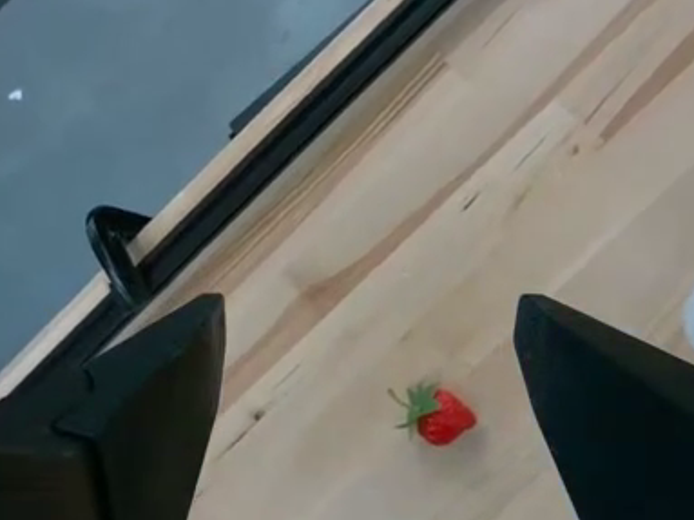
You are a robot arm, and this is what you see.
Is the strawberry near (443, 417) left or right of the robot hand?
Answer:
right
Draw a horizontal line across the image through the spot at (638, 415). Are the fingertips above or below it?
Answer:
In the image, the fingertips are above the spot at (638, 415).
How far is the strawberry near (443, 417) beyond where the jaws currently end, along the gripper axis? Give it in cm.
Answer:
18.7 cm ahead.
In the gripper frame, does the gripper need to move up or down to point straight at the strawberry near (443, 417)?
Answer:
It's down.
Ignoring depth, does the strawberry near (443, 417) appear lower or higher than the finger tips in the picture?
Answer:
In the picture, the strawberry near (443, 417) appears lower than the finger tips.
